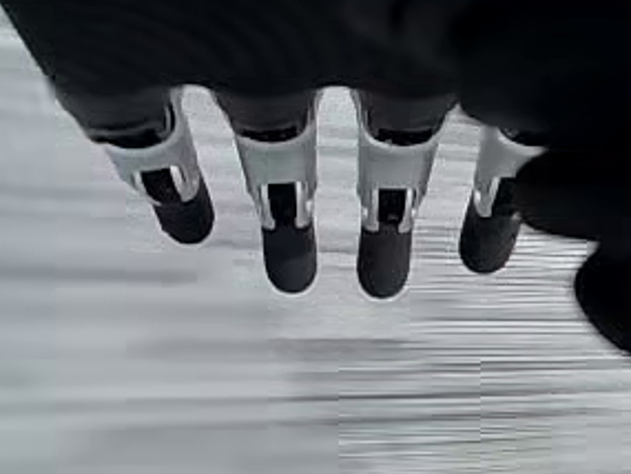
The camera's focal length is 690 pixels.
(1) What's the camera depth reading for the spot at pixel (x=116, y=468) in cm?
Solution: 47.4
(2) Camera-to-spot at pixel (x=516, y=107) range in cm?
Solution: 6.6
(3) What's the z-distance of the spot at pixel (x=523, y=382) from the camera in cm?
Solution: 55.5
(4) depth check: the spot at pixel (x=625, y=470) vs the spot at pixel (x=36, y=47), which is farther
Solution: spot at pixel (x=625, y=470)
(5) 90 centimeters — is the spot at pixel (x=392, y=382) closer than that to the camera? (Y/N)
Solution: Y
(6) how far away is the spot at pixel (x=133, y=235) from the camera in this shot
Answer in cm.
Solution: 52.8
